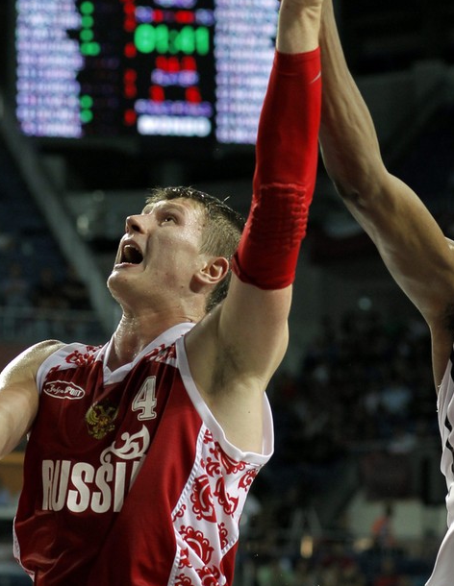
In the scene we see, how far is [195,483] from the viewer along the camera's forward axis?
2815 millimetres

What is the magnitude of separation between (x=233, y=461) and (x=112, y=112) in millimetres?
12352

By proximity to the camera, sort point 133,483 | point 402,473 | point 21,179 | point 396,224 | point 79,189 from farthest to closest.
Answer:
point 79,189, point 21,179, point 402,473, point 396,224, point 133,483

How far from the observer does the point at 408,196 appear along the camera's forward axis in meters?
3.35

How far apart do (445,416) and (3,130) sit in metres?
18.5

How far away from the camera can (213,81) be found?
49.0 ft

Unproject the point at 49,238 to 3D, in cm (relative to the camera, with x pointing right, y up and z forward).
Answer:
(-251, 77, 1930)

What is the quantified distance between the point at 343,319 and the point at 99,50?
7554mm

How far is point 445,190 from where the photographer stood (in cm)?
2146

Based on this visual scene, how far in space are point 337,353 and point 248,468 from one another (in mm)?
17328

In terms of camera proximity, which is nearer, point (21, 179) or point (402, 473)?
point (402, 473)

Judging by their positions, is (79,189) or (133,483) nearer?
(133,483)

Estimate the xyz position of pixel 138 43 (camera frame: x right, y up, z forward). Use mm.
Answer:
(-970, 2719, 14804)

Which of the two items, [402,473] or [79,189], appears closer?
[402,473]

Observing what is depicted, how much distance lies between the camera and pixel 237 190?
22.6m

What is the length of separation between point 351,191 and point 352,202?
3 cm

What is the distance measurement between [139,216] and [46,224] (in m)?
16.7

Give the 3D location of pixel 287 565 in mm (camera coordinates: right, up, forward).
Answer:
(607, -2748, 13876)

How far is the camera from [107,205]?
22.4 meters

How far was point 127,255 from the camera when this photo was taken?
3.12m

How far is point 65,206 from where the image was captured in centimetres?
1961

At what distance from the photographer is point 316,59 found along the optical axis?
2.69 m

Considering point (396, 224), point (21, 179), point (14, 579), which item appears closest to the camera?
point (396, 224)
